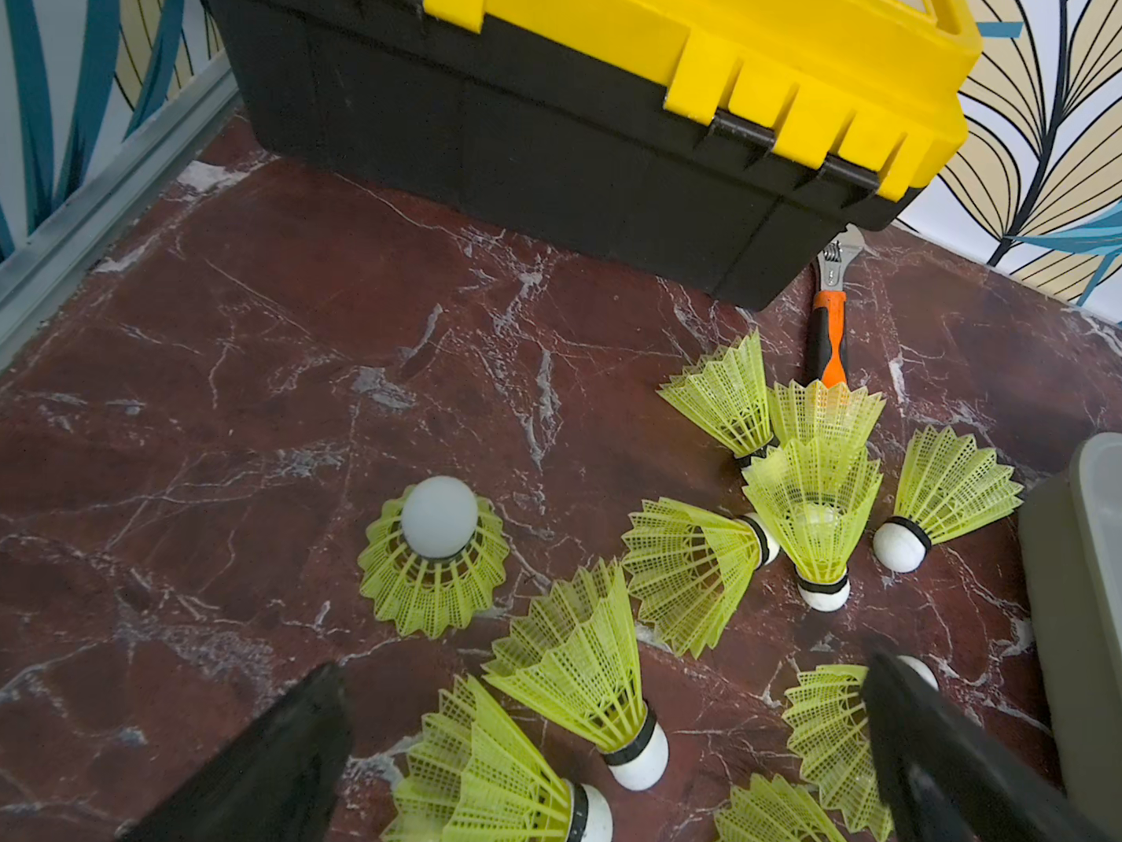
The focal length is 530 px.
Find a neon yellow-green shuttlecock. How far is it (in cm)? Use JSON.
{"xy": [715, 391], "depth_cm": 27.6}
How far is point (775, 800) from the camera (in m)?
0.227
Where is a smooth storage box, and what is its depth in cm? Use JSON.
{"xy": [632, 83], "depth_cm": 22.6}
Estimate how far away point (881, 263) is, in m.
0.445
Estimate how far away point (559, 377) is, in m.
0.301
